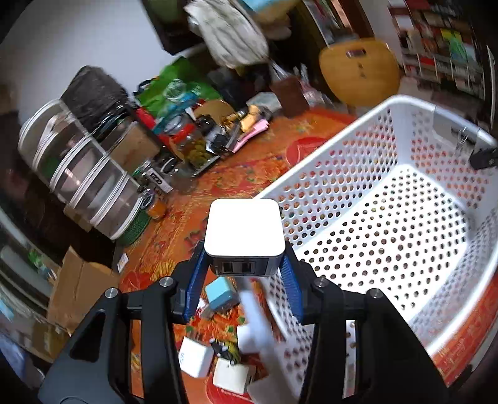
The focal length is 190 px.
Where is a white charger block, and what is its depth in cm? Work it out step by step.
Location: (244, 229)
Endpoints: (204, 237), (284, 237)
Apparent size = 284 - 204 = 80 px
Physical size ~ 4.7 cm
Depth = focal length * physical size / apparent size = 190 * 4.7 / 80 = 11.2 cm
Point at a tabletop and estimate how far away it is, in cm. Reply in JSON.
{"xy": [237, 174], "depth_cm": 51.9}
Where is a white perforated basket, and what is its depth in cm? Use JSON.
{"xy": [405, 199], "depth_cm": 21.4}
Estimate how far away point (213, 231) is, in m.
0.113
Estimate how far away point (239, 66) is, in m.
0.721
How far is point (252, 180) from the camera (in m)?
0.466
